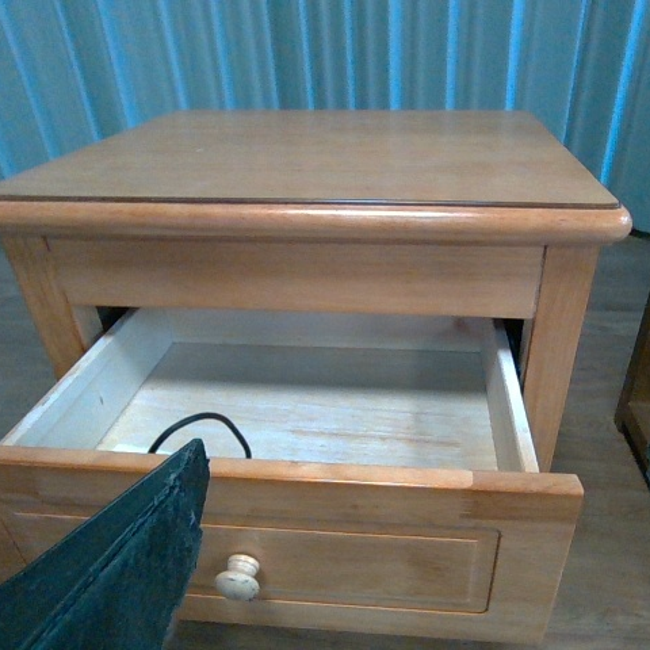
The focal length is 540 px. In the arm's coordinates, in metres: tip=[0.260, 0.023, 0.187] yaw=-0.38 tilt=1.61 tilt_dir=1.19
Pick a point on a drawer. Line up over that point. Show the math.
Drawer: pixel (393, 507)
Spot straight below the gripper: (415, 617)
Gap right in the picture ~ -0.003 m
Gap up in the picture ~ 0.127 m
Picture right, in the arm's axes = (cos(yaw), sin(yaw)) = (cos(-0.38), sin(-0.38)) = (0.929, -0.371)
Picture up, in the arm's axes = (-sin(yaw), cos(yaw)) = (0.371, 0.929)
Move = gap right * picture right + gap up * picture up = -0.003 * (0.929, -0.371) + 0.127 * (0.371, 0.929) = (0.044, 0.119) m
New position = tip + move = (0.260, 0.023) + (0.044, 0.119) = (0.304, 0.142) m
Length of the move = sqrt(0.044**2 + 0.119**2) = 0.127 m
Already lined up (within 0.02 m)? 0.127 >= 0.02, so no
